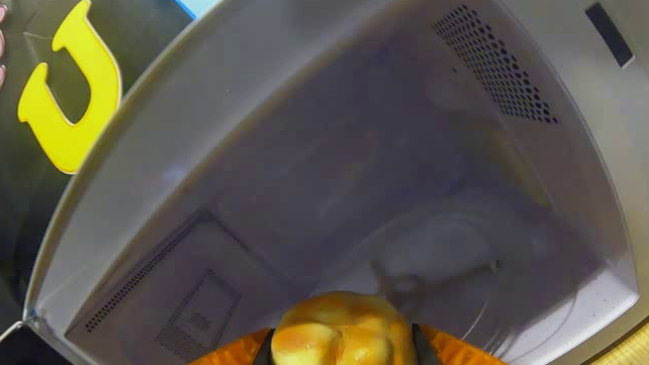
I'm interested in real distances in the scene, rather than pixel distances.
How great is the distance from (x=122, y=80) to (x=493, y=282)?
54.9 centimetres

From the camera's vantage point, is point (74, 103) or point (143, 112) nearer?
point (143, 112)

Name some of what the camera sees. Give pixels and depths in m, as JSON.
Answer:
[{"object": "bread roll", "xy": [345, 364], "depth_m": 0.095}]

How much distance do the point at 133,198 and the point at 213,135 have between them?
0.034m

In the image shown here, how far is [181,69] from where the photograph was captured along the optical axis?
0.071 metres

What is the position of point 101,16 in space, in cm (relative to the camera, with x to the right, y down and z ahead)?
(-38.2, -32.8, 39.4)

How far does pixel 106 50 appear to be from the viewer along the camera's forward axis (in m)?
0.408

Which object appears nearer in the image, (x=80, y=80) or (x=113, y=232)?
(x=113, y=232)

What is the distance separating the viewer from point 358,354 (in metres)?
0.096

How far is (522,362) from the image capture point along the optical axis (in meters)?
0.118

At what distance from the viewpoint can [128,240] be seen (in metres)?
0.092

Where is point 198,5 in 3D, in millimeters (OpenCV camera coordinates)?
(-182, -290, 384)

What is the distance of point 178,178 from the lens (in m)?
0.084

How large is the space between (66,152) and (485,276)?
64.2 cm

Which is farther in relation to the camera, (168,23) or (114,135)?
(168,23)

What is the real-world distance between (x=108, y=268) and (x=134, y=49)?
0.464m

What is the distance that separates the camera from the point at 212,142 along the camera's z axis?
8.0cm

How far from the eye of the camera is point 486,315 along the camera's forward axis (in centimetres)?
16.8
